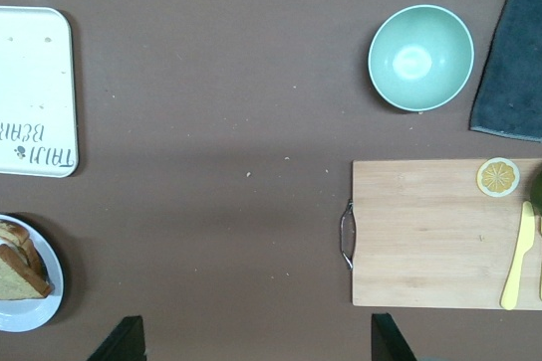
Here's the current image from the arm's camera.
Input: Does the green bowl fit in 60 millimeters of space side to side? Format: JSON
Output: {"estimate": false}
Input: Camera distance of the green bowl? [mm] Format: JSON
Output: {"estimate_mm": 530}
